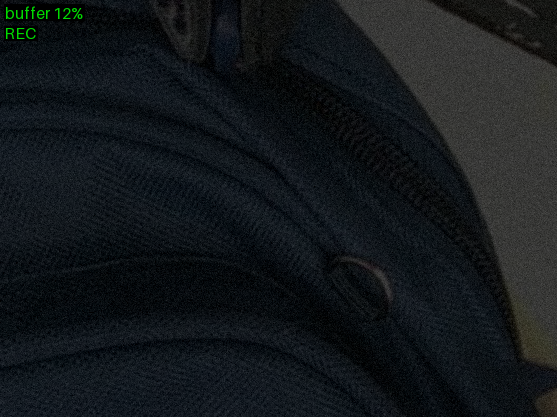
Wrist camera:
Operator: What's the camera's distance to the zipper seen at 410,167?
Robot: Looks like 16.1 centimetres.
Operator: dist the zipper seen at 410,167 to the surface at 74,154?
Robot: Around 6.4 centimetres.
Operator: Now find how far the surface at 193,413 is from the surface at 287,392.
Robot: I get 1.5 centimetres.
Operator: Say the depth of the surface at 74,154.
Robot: I'd say 13.7 centimetres.
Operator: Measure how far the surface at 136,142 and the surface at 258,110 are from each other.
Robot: Around 2.3 centimetres, point to point.
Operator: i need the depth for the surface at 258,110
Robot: Close to 14.8 centimetres.
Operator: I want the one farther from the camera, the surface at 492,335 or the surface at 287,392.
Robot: Looks like the surface at 492,335.
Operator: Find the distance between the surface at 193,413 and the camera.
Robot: It's 13.1 centimetres away.
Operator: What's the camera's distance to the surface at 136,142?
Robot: 13.8 centimetres from the camera.
